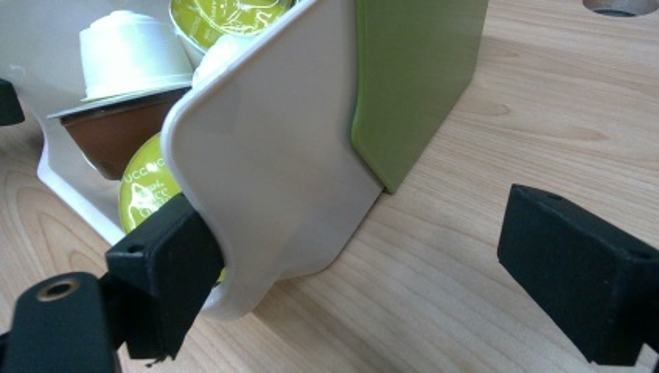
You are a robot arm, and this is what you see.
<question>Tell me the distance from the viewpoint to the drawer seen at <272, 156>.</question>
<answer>8.2cm</answer>
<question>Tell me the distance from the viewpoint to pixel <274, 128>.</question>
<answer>7.9cm</answer>
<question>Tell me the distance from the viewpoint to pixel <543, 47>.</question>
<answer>24.7cm</answer>
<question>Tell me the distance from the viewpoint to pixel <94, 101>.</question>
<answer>13.9cm</answer>
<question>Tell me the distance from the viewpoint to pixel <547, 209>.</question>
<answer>7.8cm</answer>
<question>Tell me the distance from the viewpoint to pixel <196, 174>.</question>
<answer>6.7cm</answer>
